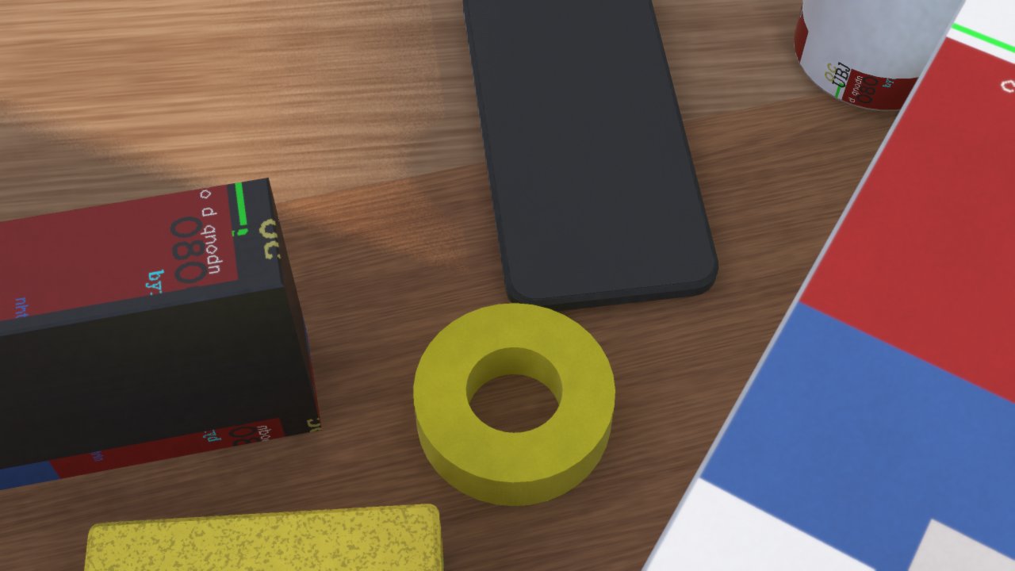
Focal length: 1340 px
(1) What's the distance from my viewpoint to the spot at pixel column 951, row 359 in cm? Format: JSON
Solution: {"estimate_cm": 22.1}
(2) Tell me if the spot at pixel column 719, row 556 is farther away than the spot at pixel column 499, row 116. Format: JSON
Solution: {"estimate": false}
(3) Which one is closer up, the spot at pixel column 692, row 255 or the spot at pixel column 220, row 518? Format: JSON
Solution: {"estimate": "spot at pixel column 220, row 518"}
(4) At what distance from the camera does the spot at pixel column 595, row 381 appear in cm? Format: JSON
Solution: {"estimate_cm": 44.5}
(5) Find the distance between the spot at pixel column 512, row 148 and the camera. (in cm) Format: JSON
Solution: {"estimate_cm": 51.1}
